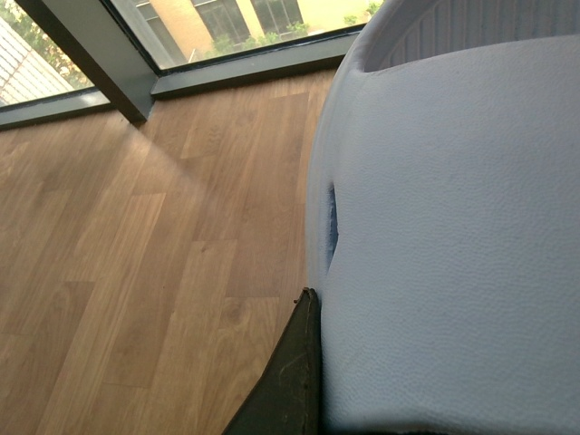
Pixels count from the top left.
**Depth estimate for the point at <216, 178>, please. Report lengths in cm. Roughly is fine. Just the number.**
7

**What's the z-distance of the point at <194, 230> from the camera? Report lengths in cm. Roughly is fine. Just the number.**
6

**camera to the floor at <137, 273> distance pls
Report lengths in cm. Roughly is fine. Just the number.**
6

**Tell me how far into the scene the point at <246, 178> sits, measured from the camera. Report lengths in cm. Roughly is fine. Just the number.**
6

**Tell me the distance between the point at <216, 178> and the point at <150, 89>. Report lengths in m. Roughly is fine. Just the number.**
0.04

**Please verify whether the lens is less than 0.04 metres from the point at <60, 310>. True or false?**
false

